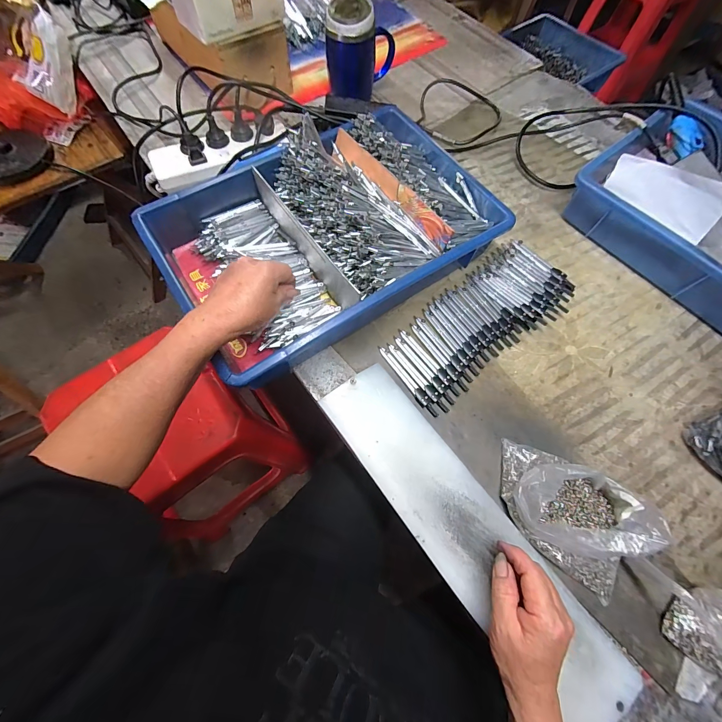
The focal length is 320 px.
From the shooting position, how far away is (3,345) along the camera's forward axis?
1029mm

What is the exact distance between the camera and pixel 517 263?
1.583 feet

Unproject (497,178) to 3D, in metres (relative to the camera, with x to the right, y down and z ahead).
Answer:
(0.237, -0.317, 0.557)

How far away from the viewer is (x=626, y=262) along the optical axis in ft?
1.627

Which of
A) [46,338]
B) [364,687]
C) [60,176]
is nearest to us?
[364,687]

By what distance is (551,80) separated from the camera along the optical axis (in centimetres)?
63.8

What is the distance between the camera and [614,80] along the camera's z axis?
1317 mm

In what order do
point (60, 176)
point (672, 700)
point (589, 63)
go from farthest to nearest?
point (589, 63), point (60, 176), point (672, 700)

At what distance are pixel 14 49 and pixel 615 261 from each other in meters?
1.144

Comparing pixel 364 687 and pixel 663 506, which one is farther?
pixel 663 506

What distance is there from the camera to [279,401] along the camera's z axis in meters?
1.031

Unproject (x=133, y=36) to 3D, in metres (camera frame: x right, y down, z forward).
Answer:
(-0.477, -0.681, 0.673)

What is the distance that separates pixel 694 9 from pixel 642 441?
6.113 ft

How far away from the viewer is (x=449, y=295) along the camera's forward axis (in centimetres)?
46.6

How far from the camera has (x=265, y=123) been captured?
0.522 m

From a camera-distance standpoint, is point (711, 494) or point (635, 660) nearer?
point (635, 660)

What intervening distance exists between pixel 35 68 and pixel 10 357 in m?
0.859

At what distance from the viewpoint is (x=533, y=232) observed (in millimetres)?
516

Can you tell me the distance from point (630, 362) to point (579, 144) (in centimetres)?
42.0

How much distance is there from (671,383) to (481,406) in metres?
0.260

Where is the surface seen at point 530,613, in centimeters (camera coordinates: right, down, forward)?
(14.1, 21.0, 26.7)

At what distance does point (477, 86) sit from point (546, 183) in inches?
10.62

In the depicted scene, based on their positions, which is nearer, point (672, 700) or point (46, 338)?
point (672, 700)
